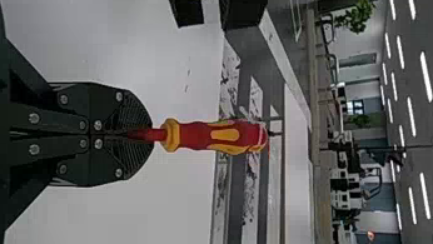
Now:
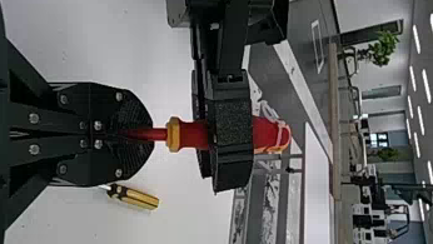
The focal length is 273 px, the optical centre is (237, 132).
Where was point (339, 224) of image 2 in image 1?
[318, 188]
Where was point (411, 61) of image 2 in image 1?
[386, 28]
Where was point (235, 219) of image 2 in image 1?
[218, 185]
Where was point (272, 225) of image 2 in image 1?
[254, 190]
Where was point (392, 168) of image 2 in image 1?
[366, 134]
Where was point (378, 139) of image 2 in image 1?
[354, 107]
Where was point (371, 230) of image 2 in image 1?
[347, 193]
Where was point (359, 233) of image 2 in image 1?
[336, 195]
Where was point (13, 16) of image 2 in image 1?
out of view
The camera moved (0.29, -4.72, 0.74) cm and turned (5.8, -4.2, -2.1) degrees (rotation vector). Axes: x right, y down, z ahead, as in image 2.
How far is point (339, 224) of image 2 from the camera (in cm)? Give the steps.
Same point in image 1: (318, 188)
Lens distortion: small
Without the rotation = (318, 188) rotated by (-5.8, 4.2, 2.1) degrees = (340, 223)
Parallax in x = 340 - 339 = 1 px, too small to triangulate
Estimated depth: about 641.9 cm
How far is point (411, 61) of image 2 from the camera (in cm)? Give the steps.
Same point in image 1: (386, 28)
Lens distortion: small
Without the rotation = (386, 28) rotated by (-5.8, 4.2, 2.1) degrees = (411, 61)
Parallax in x = 411 - 411 = 0 px, too small to triangulate
Estimated depth: about 967.9 cm
